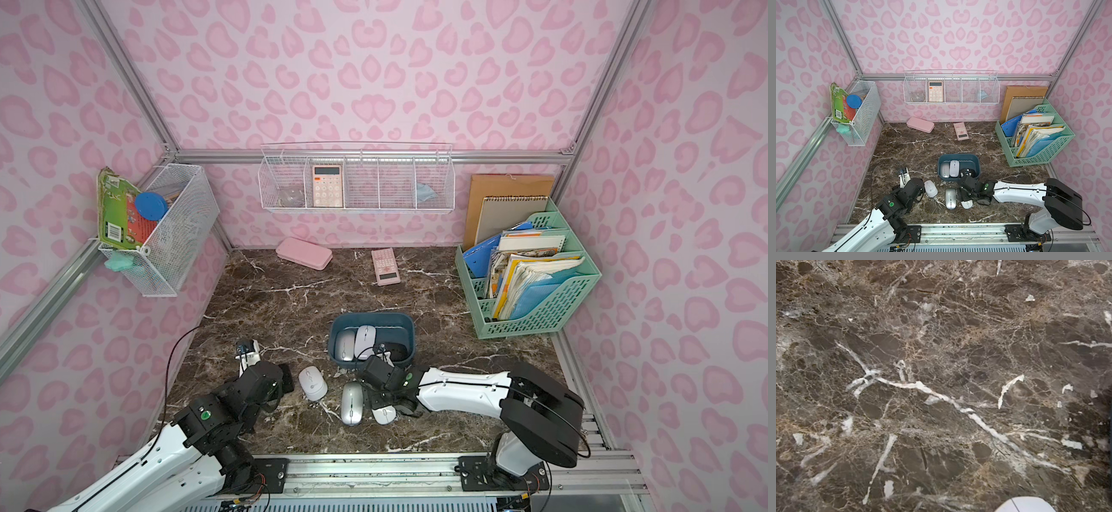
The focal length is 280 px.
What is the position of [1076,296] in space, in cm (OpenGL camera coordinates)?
(14.2, 8.8, -31.6)

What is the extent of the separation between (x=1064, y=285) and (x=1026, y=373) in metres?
0.121

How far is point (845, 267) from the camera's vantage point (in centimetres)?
29.6

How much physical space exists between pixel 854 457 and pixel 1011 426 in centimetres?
13.4

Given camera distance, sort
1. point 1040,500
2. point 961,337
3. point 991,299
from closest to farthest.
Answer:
point 1040,500 < point 961,337 < point 991,299

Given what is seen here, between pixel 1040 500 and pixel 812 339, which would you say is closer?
pixel 1040 500

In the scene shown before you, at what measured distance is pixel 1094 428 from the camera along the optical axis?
0.249m

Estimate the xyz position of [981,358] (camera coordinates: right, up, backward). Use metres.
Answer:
(0.035, 0.023, -0.267)

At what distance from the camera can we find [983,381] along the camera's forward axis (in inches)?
10.09

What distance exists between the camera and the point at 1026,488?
0.716 ft

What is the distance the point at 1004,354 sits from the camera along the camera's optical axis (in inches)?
10.72

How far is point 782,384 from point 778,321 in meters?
0.063

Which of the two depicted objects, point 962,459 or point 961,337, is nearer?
point 962,459

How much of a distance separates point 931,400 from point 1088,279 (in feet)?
0.749

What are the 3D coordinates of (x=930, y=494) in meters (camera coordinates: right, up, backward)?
(-0.011, -0.079, -0.207)

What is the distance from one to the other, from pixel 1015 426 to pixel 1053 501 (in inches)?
2.44

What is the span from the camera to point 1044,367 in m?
0.272

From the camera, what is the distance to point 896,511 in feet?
0.650

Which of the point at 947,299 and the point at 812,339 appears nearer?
the point at 812,339

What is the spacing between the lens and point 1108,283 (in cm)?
33.0

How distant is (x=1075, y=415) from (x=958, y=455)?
11.3 cm

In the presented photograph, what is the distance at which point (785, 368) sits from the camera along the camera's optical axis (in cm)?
23.8

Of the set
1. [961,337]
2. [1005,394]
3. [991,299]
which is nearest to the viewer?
[1005,394]
